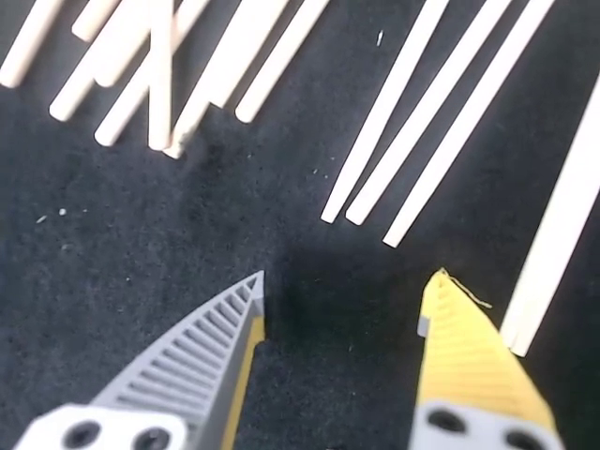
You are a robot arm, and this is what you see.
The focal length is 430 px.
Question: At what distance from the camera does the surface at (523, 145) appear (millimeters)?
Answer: about 130 millimeters

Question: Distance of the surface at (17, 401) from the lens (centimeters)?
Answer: about 14.4 centimeters

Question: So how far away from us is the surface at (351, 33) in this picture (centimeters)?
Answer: about 12.9 centimeters

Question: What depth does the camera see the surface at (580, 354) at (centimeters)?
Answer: about 13.4 centimeters

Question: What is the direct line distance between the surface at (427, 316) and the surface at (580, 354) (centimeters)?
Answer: about 6.2 centimeters

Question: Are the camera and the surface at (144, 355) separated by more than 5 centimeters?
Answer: yes

